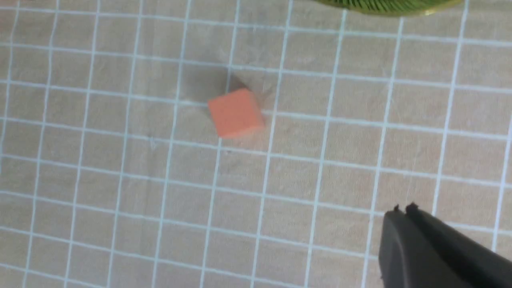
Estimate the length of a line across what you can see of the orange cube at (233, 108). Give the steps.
Real span ≈ 3.6 cm
Edge pixels: (228, 93), (243, 134)
Apparent span = √((243 - 228)² + (134 - 93)²) = 44 px
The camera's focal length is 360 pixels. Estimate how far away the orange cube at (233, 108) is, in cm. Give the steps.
Depth = focal length × real span / apparent span = 360 × 3.6 / 44 = 29.5 cm
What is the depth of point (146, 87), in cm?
35.7
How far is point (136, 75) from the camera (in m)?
0.359
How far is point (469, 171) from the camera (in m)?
0.297
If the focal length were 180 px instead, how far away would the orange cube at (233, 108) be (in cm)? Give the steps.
Depth = focal length × real span / apparent span = 180 × 3.6 / 44 = 14.7 cm
